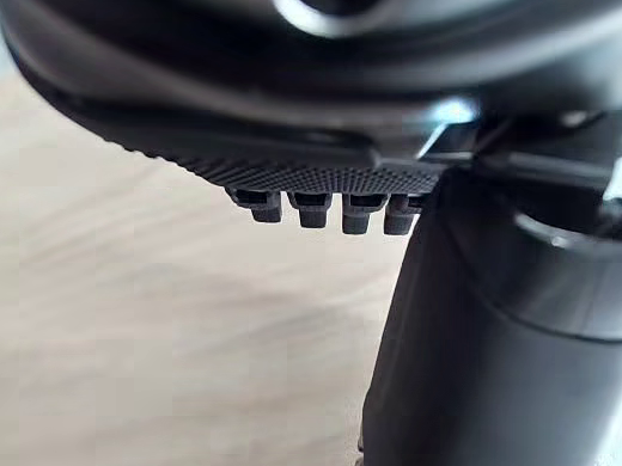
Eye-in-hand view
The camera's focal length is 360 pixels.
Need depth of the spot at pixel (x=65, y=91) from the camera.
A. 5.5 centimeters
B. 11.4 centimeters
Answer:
A. 5.5 centimeters
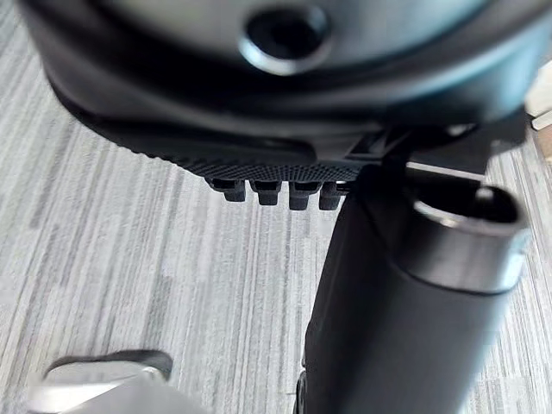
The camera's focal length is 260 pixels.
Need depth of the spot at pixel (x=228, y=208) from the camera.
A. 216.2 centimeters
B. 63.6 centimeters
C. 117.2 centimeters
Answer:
B. 63.6 centimeters
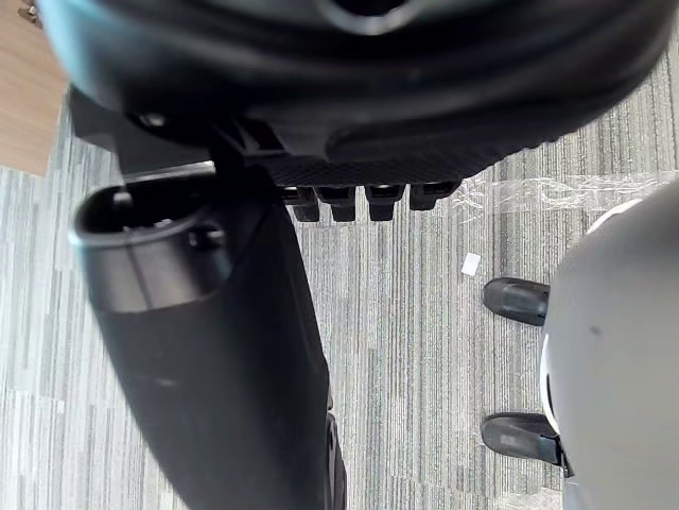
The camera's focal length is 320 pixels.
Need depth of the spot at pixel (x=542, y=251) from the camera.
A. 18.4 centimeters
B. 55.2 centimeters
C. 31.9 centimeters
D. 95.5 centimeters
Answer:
B. 55.2 centimeters
